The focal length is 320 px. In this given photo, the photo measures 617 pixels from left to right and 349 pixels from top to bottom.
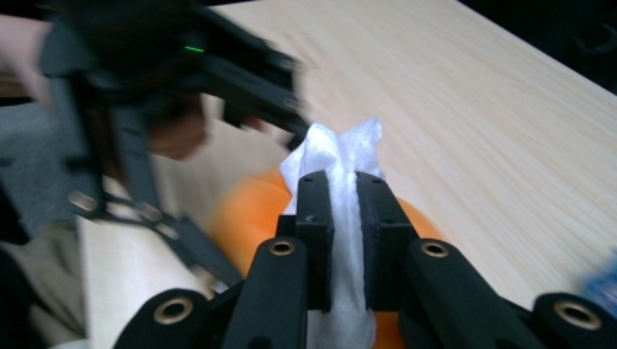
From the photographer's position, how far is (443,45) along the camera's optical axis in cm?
44.6

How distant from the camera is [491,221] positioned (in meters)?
0.262

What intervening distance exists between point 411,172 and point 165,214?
22.7 cm

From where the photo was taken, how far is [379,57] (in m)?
0.414

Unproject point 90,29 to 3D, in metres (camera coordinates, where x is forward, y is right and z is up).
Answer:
(0.120, -0.083, 0.055)

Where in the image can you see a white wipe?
(335, 156)

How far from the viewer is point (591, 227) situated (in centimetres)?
26.7

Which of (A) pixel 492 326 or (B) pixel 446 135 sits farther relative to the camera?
(B) pixel 446 135

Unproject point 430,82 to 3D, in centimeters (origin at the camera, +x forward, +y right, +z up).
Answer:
(38.6, 14.9, 11.3)

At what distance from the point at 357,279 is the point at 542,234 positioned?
9.92 inches

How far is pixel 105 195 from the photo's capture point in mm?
120

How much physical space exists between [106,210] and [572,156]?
1.324 feet

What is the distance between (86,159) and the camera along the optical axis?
0.118 metres

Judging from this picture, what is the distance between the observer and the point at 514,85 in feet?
1.304

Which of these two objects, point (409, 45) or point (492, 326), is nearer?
point (492, 326)

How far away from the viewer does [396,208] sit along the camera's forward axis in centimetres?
7.9

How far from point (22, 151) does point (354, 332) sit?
1.434 m

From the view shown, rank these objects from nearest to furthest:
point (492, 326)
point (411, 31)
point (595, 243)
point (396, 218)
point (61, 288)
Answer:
1. point (492, 326)
2. point (396, 218)
3. point (595, 243)
4. point (61, 288)
5. point (411, 31)
